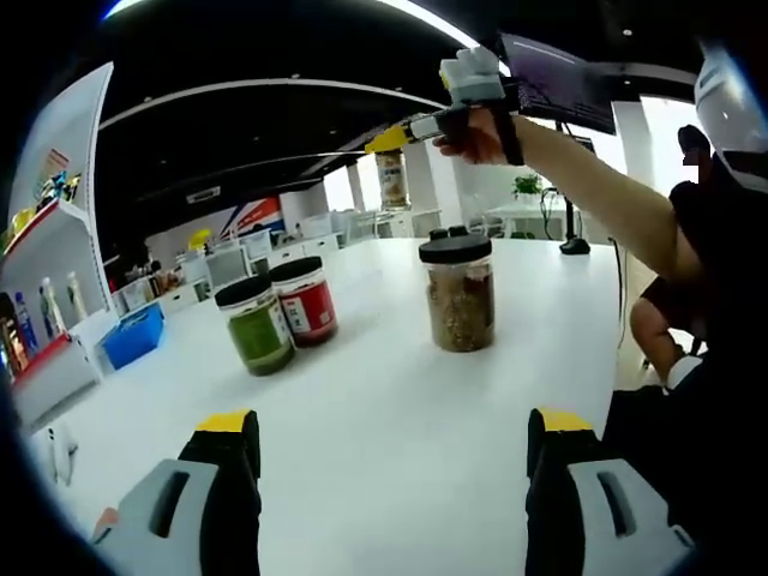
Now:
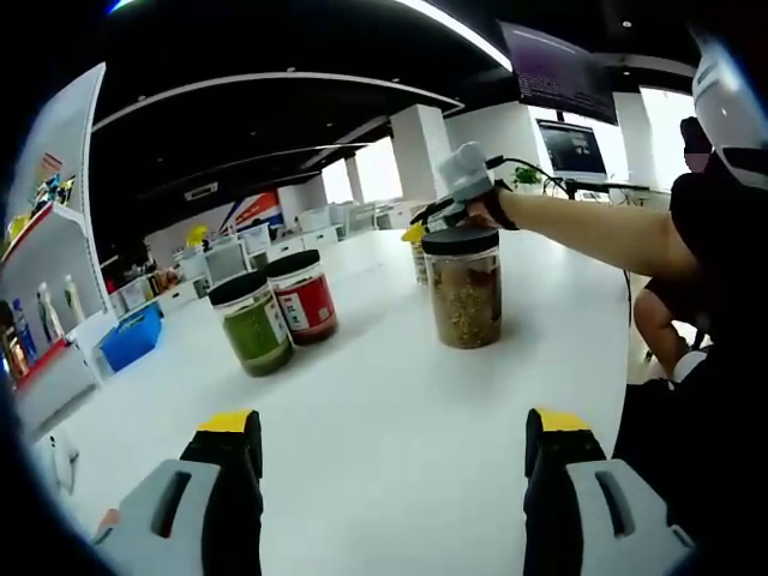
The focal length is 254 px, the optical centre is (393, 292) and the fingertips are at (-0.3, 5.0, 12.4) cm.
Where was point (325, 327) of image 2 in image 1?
[326, 330]
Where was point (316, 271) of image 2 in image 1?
[318, 277]
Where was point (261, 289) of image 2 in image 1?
[265, 293]
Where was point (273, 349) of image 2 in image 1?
[275, 350]
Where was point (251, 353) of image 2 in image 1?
[254, 353]
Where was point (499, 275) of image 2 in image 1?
[492, 282]
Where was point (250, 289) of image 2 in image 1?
[254, 292]
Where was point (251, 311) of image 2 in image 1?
[255, 313]
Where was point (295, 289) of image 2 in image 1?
[298, 294]
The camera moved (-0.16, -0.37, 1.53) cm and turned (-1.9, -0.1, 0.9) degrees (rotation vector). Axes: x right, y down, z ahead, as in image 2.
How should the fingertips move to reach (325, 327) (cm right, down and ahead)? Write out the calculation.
Match in image 1: (326, 330)
Lens distortion: small
Corrected for the turn = (326, 330) rotated by (1.9, 0.1, -0.9) degrees = (327, 322)
Shift in y = 322 - 327 = -5 px, too small to triangulate
Depth ≈ 35.3 cm
Right of the camera ≈ -9.6 cm
Down from the camera ≈ 4.9 cm
Offset = (right, down, depth) - fingertips = (-9.6, 4.9, 35.3) - (-0.3, 5.0, 12.4) = (-9.3, -0.1, 22.9) cm
Is that point where the fingertips would close? no
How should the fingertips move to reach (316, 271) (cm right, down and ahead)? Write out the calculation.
Match in image 1: (318, 277)
Lens distortion: small
Corrected for the turn = (318, 277) rotated by (1.9, 0.1, -0.9) degrees = (318, 270)
Shift in x = 318 - 316 = 2 px, too small to triangulate
Depth ≈ 33.7 cm
Right of the camera ≈ -10.5 cm
Down from the camera ≈ -2.8 cm
Offset = (right, down, depth) - fingertips = (-10.5, -2.8, 33.7) - (-0.3, 5.0, 12.4) = (-10.2, -7.8, 21.3) cm
Is that point where the fingertips would close? no
